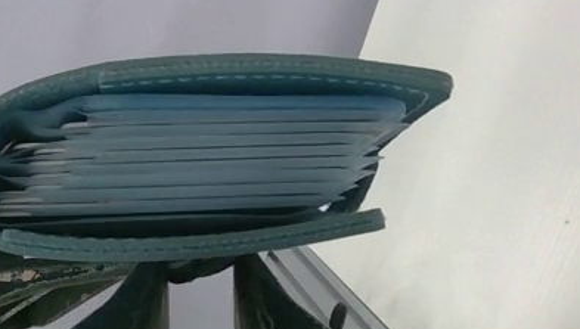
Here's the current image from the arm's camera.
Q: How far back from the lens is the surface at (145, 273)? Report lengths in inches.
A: Roughly 4.7 inches
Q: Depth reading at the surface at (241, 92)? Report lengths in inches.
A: Roughly 4.0 inches
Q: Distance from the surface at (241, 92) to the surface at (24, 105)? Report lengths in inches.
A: Roughly 1.4 inches
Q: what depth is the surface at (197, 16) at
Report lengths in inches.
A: Roughly 24.6 inches
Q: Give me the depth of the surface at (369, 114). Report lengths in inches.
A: Roughly 4.3 inches
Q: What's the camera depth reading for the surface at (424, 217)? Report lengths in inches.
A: Roughly 21.3 inches
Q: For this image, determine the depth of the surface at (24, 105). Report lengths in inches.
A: Roughly 3.8 inches
